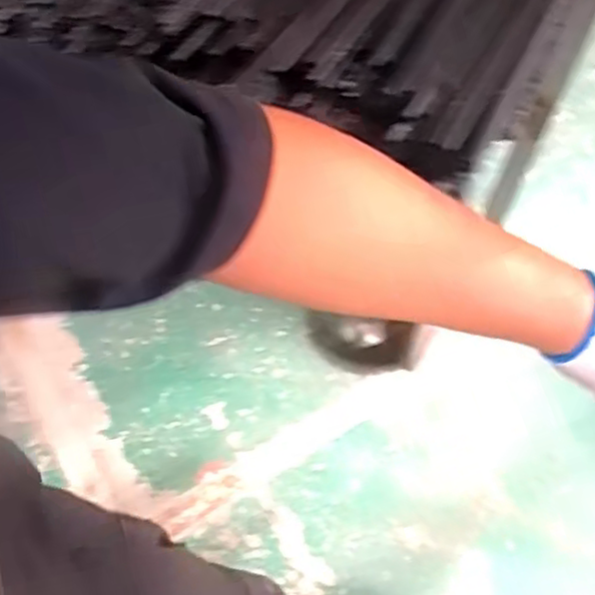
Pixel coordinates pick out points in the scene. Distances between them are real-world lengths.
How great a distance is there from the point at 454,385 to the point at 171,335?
67.9cm

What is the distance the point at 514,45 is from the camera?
650 millimetres

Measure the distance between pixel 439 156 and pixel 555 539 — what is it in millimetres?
1173

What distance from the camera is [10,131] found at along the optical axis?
0.263 m

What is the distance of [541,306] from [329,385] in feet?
4.248

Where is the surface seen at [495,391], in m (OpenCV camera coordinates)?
(0.443, 0.206, 1.601)

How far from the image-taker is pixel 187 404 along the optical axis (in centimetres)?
162.3

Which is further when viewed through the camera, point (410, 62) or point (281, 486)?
point (281, 486)

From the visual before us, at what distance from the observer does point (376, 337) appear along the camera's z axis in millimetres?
1721

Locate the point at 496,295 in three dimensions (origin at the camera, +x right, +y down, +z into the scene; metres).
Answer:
(0.102, -0.002, 0.364)

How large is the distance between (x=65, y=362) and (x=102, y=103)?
1.465m

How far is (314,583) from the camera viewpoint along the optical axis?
1.423 m

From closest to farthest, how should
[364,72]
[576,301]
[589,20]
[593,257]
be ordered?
[576,301] → [364,72] → [589,20] → [593,257]

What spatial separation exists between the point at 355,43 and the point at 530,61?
0.177 meters

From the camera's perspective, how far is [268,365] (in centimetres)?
167.1

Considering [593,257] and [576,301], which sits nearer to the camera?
[576,301]

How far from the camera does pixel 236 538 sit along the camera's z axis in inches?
57.70

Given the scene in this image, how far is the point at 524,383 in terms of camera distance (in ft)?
5.292

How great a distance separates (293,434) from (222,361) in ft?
0.805

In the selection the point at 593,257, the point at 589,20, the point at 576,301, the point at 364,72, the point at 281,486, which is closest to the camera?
the point at 576,301

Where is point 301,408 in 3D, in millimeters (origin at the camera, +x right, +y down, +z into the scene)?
(6, 247, 1613)

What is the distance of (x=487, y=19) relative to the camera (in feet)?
2.166

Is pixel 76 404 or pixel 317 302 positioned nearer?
pixel 317 302
